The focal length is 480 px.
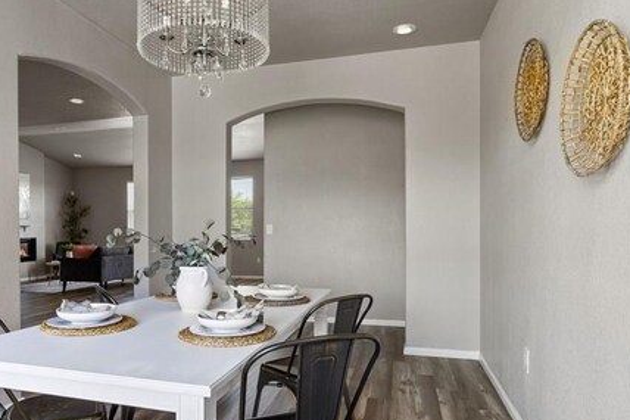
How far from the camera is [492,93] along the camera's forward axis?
3.62 meters

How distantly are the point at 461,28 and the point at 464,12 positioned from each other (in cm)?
30

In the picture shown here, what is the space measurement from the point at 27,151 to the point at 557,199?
10.6m

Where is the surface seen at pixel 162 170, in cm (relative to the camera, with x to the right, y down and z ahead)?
(-147, -38, 451)

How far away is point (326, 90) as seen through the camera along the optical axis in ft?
14.6

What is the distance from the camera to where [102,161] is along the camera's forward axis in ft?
35.9

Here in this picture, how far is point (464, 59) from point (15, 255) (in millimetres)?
3705

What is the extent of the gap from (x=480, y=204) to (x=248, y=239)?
6684mm

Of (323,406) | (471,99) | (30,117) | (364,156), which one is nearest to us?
(323,406)

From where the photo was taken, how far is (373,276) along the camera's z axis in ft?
18.3

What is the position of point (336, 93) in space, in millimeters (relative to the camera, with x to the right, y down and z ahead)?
(177, -1043, 4435)

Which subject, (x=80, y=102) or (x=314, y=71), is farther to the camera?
(x=80, y=102)

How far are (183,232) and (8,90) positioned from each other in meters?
2.20

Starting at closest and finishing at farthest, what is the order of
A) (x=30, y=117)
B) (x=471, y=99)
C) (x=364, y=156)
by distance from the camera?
1. (x=471, y=99)
2. (x=364, y=156)
3. (x=30, y=117)

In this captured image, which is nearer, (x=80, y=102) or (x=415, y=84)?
(x=415, y=84)

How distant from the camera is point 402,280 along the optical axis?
5.50m

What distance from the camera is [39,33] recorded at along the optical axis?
3.00 meters

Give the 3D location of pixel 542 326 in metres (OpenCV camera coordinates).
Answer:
(1.04, 0.54, 2.29)

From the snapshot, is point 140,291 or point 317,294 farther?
point 140,291

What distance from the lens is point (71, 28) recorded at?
331 cm

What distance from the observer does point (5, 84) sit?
106 inches

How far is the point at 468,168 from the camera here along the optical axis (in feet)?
13.7

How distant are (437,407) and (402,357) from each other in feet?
3.79
